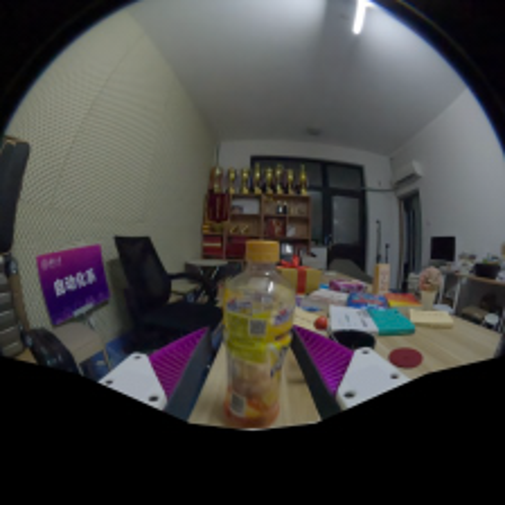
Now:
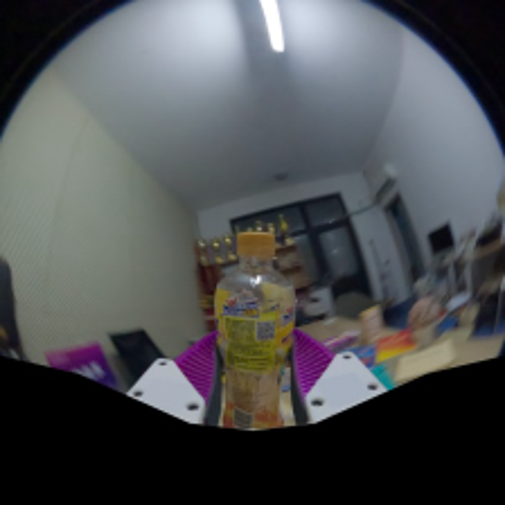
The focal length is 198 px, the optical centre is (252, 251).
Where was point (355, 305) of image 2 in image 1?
[350, 270]
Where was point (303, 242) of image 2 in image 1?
[316, 198]
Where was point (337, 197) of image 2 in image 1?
[359, 169]
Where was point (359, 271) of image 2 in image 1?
[359, 244]
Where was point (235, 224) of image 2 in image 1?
[256, 161]
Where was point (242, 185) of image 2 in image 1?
[273, 127]
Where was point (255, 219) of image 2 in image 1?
[277, 163]
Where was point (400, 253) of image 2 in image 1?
[401, 244]
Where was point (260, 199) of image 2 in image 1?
[285, 145]
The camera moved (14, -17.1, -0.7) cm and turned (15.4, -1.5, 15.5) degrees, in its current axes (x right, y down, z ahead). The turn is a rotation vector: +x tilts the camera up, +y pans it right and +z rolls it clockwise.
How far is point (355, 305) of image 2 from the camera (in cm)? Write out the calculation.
Match in image 1: (350, 270)
Lens distortion: too large to triangulate
Depth by eye: about 242.8 cm
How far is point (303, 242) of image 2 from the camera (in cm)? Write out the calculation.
Match in image 1: (316, 198)
Lens distortion: small
Corrected for the turn = (316, 198) rotated by (-15.4, 1.5, -15.5) degrees = (310, 236)
Disparity in x = 310 - 303 = 7 px, too small to triangulate
Depth by eye: about 368.0 cm
